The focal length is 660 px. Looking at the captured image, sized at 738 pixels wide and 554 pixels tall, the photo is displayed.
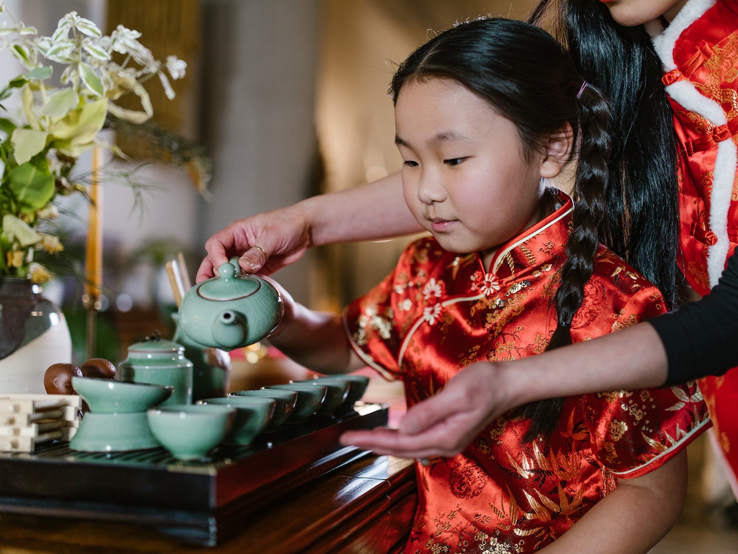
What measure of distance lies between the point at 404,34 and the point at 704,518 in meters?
3.74

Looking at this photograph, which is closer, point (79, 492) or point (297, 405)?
point (79, 492)

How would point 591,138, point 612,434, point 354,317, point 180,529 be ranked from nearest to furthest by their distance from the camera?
point 180,529 < point 612,434 < point 591,138 < point 354,317

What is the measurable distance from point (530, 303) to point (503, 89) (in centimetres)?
32

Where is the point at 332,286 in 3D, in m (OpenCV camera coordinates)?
(-0.26, 0.07, 4.77)

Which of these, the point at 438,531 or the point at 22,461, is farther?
the point at 438,531

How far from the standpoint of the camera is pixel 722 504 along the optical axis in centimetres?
308

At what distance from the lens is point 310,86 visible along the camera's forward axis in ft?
14.7

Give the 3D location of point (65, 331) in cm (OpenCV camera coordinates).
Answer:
(-50, 9, 111)

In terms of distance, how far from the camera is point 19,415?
750mm

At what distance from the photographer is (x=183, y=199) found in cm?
391

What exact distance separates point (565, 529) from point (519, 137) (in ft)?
1.81

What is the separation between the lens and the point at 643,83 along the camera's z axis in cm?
104

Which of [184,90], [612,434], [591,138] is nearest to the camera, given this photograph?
[612,434]

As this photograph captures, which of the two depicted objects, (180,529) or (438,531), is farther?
(438,531)

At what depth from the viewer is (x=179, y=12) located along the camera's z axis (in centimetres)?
349

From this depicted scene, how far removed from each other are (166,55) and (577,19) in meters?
2.88

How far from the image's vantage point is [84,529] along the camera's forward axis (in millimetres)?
655

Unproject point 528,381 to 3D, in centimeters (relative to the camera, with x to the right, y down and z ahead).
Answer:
(16, 10, 65)

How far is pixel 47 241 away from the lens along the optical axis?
1121 millimetres

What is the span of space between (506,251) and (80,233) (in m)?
1.98

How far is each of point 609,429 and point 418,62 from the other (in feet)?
1.91

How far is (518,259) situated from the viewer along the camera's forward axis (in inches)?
41.1
